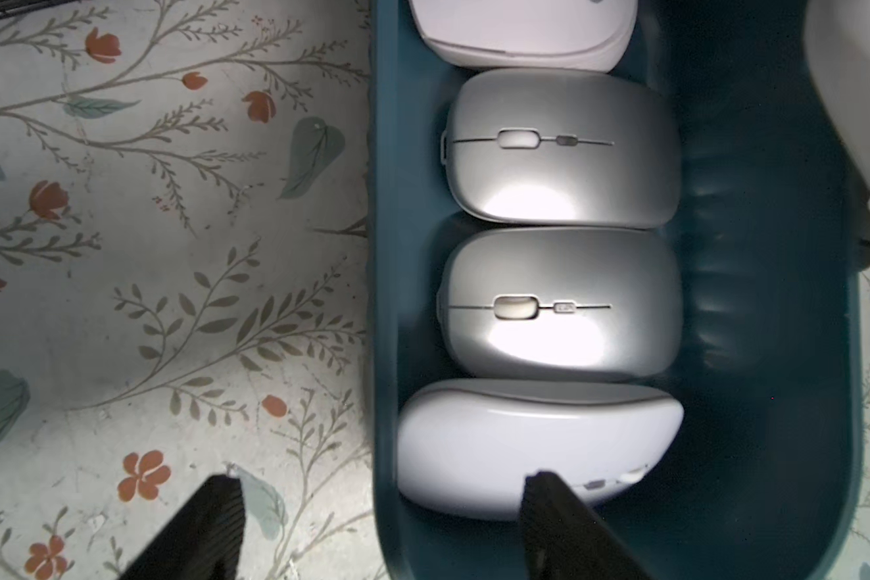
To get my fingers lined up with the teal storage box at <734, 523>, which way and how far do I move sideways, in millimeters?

right 126 mm

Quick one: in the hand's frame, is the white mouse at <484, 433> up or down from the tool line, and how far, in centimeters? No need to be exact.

down 3 cm

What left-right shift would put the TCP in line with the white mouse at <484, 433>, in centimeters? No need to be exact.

right 4 cm

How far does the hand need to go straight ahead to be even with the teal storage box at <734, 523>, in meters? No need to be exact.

about 0.03 m

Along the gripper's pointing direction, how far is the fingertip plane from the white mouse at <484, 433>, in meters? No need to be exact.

about 0.04 m

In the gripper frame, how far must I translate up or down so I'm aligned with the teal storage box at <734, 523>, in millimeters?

down 63 mm

